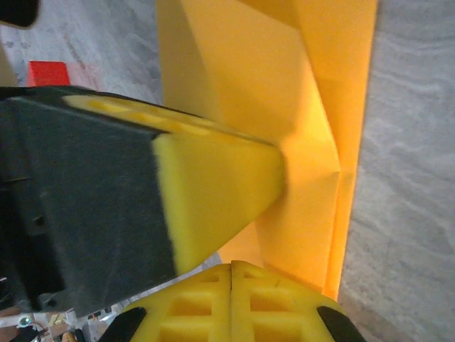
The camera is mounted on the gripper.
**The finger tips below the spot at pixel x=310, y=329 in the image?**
No.

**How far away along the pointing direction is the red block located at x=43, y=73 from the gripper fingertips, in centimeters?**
20.1

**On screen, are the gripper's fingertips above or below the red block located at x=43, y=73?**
Below.

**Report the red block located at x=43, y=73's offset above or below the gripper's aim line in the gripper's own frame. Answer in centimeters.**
4.6 up

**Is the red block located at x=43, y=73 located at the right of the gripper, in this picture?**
No.

